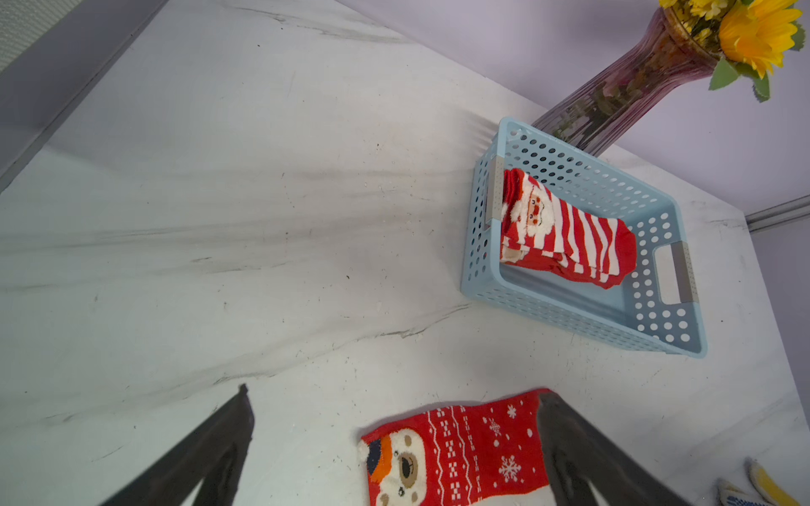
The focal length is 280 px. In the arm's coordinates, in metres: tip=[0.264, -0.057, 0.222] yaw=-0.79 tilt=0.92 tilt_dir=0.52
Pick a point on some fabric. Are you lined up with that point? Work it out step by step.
Fabric: at (572, 243)
Where the gripper would land if lowered straight down: (330, 391)
Offset right in the image ≈ 0.281 m
Offset up in the image ≈ 0.157 m
Image right, in the arm's axes = (cos(yaw), sin(yaw)) = (cos(-0.79), sin(-0.79)) = (0.704, -0.710)
Image up, in the arm's axes = (-sin(yaw), cos(yaw)) = (0.710, 0.704)
Move = offset right × image right + offset up × image up = 0.281 × (0.704, -0.710) + 0.157 × (0.710, 0.704) = (0.309, -0.089) m
New position = tip + move = (0.264, -0.057) + (0.309, -0.089) = (0.573, -0.146) m
Distance to move = √(0.309² + (-0.089)²) = 0.322 m
Lined up (within 0.02 m)? 0.322 ≥ 0.02, so no
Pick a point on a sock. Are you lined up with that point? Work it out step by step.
Sock: at (457, 456)
Where the gripper would land if lowered straight down: (330, 391)
Offset right in the image ≈ 0.125 m
Offset up in the image ≈ -0.056 m
Image right, in the arm's axes = (cos(yaw), sin(yaw)) = (cos(-0.79), sin(-0.79)) = (0.704, -0.710)
Image up, in the arm's axes = (-sin(yaw), cos(yaw)) = (0.710, 0.704)
Move = offset right × image right + offset up × image up = 0.125 × (0.704, -0.710) + (-0.056) × (0.710, 0.704) = (0.048, -0.128) m
New position = tip + move = (0.264, -0.057) + (0.048, -0.128) = (0.312, -0.185) m
Distance to move = √(0.048² + (-0.128)²) = 0.137 m
Lined up (within 0.02 m)? 0.137 ≥ 0.02, so no
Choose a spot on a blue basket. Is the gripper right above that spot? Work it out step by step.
Blue basket: at (673, 327)
Where the gripper would land if lowered straight down: (330, 391)
Offset right in the image ≈ 0.415 m
Offset up in the image ≈ 0.064 m
Image right, in the arm's axes = (cos(yaw), sin(yaw)) = (cos(-0.79), sin(-0.79)) = (0.704, -0.710)
Image up, in the arm's axes = (-sin(yaw), cos(yaw)) = (0.710, 0.704)
Move = offset right × image right + offset up × image up = 0.415 × (0.704, -0.710) + 0.064 × (0.710, 0.704) = (0.338, -0.250) m
New position = tip + move = (0.264, -0.057) + (0.338, -0.250) = (0.602, -0.307) m
Distance to move = √(0.338² + (-0.250)²) = 0.420 m
Lined up (within 0.02 m)? 0.420 ≥ 0.02, so no
